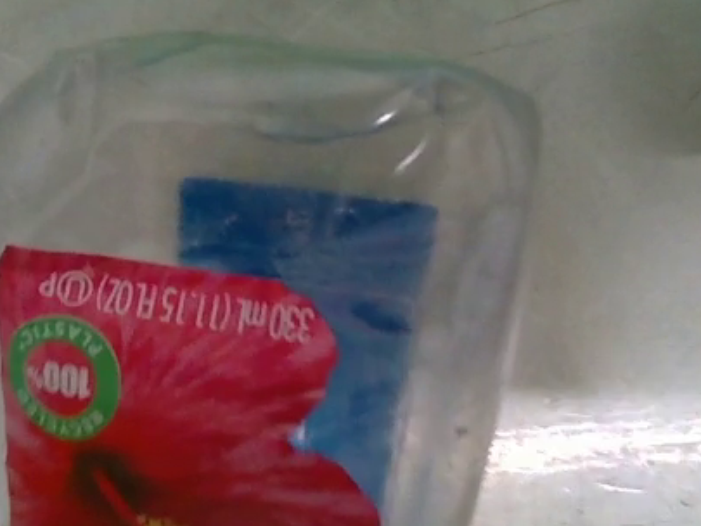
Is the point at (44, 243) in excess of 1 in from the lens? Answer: Yes
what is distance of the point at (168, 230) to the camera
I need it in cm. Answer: Maybe 6.2 cm.
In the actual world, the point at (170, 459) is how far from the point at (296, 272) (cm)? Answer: I'd say 2.2 cm.
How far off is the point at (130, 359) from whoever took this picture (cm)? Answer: Maybe 6.1 cm.
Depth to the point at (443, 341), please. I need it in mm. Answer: Looks like 116 mm.
